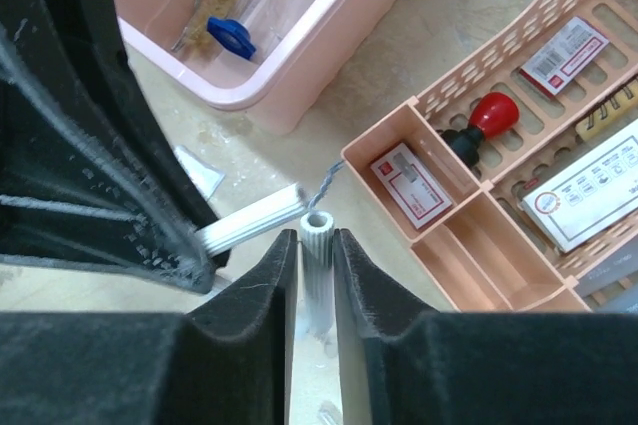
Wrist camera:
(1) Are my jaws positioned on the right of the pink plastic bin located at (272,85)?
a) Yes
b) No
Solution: a
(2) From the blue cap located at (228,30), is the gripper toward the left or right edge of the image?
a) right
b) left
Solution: a
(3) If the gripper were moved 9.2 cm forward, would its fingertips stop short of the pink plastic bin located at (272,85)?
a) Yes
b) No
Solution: a
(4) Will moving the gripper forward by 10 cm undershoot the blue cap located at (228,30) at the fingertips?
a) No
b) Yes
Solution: b
